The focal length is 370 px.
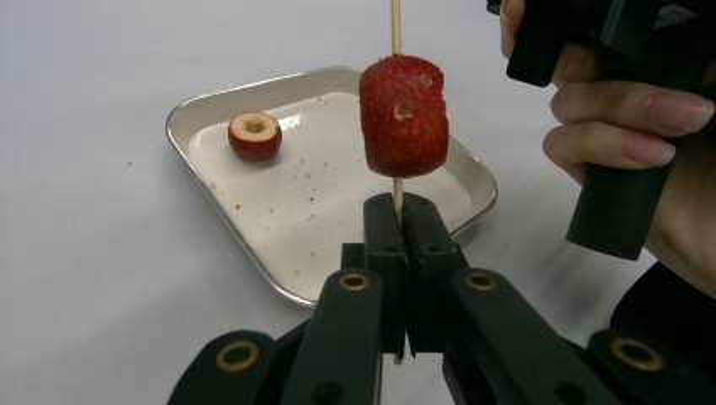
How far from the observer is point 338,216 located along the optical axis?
0.196 metres

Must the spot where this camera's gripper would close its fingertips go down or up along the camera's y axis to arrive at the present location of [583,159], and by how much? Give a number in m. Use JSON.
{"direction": "up", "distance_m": 0.023}

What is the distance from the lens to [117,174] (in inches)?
7.31

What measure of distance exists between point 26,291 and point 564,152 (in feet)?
0.702

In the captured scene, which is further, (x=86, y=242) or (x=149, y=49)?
(x=149, y=49)

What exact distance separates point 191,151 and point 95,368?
0.378 feet

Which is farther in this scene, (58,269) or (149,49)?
(149,49)

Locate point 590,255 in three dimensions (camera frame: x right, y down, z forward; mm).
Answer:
(142, 32, 223)

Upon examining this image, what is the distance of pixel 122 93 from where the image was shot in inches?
8.85

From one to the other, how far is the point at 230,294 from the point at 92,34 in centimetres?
23.0

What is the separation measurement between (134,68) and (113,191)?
111mm

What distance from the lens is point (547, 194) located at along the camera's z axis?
0.254 meters

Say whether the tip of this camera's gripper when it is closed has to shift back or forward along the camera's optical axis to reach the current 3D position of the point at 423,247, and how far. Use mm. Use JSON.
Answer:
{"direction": "back", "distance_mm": 34}

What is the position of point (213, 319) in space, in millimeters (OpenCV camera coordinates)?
(-59, 48, 150)

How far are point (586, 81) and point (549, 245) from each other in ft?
0.370

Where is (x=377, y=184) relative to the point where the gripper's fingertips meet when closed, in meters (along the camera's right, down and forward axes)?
(0.002, -0.018, 0.105)

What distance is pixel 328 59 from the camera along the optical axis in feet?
1.004

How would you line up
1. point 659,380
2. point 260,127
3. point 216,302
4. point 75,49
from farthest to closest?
point 75,49, point 260,127, point 216,302, point 659,380

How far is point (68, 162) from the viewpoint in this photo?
0.603ft

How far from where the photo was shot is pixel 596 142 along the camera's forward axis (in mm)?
127

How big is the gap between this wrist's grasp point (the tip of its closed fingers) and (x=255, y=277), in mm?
81

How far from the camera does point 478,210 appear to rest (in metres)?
0.215

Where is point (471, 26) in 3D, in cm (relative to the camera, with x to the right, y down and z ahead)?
(13.4, -20.9, 43.1)

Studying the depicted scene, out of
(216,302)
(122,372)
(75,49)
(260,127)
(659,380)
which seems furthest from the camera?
(75,49)

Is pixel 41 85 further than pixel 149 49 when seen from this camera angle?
No

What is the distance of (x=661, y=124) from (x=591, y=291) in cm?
12.2

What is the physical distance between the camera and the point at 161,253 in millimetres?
163
